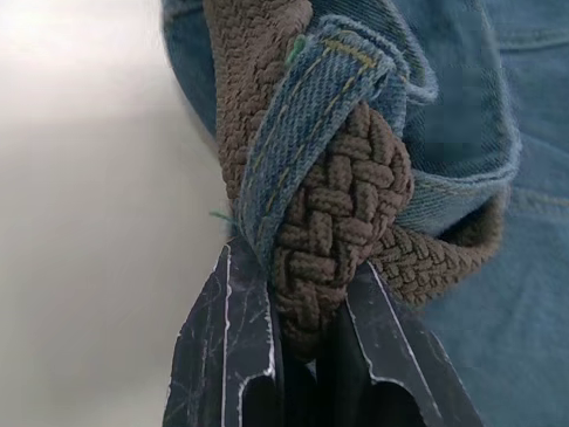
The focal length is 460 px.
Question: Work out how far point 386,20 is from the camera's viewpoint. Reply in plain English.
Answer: Along the camera's viewing axis, point 386,20 is 11.0 centimeters out.

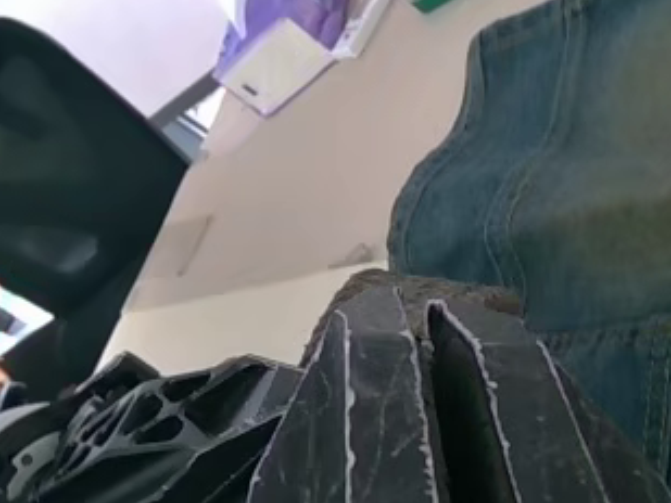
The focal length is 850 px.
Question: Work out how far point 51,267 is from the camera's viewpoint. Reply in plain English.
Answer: Along the camera's viewing axis, point 51,267 is 115.7 centimeters out.

